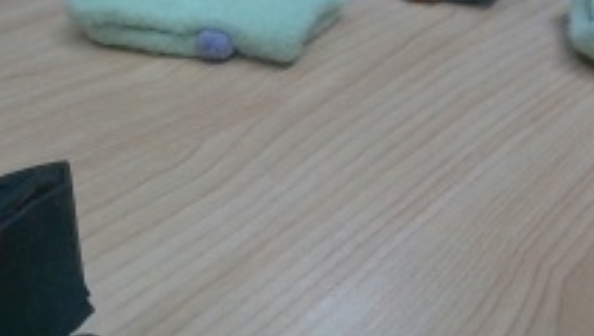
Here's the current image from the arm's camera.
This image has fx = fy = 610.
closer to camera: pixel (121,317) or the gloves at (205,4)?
pixel (121,317)
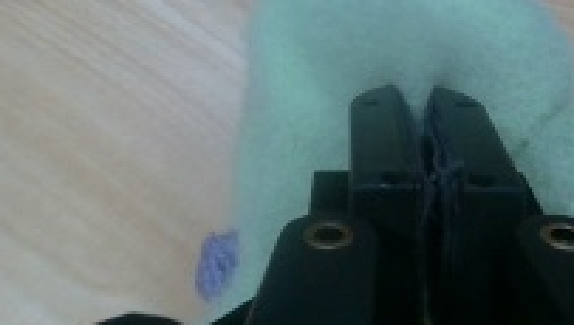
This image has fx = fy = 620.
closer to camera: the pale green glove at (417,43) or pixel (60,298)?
the pale green glove at (417,43)
